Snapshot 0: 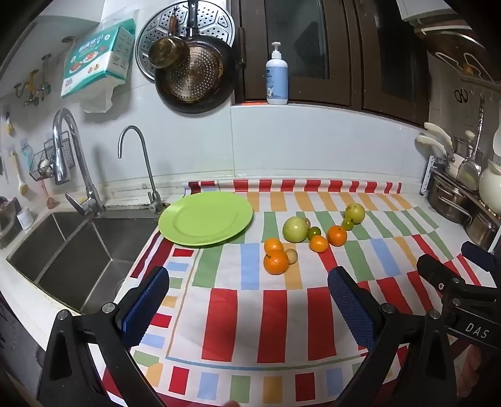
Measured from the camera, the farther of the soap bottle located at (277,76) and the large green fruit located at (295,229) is the soap bottle.
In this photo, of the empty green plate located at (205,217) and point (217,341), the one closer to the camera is point (217,341).
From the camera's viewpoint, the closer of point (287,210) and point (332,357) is point (332,357).
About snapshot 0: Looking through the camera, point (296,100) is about 49.4 cm away.
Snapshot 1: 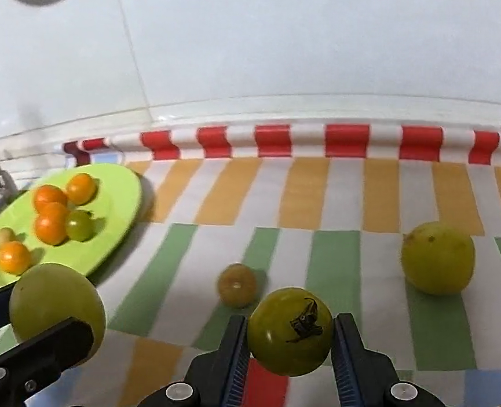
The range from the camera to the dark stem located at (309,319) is 10.3 cm.
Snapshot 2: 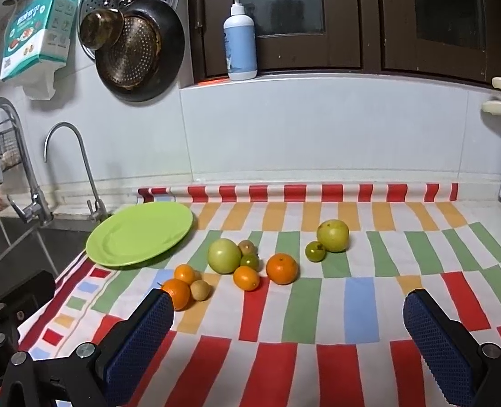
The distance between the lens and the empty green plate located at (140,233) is 51.2 cm.
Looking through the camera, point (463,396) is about 4.7 cm away.
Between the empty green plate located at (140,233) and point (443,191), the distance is 62.1 cm.
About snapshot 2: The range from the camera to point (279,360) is 25.4 cm.
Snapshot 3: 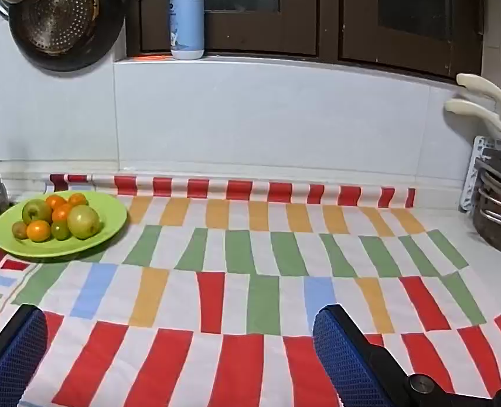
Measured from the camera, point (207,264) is 47.2 cm away.
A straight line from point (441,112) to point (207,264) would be 53.7 cm long.
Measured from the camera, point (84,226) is 47.0 cm away.
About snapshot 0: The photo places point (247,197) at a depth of 53.2 cm.
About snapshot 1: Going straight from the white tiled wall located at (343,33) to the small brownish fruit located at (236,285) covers 24.5 cm.
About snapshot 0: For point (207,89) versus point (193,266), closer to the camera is point (193,266).
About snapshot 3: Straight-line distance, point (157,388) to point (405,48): 72.1 cm.
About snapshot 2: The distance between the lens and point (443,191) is 48.3 cm.
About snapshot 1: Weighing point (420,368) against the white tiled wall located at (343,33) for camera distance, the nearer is point (420,368).
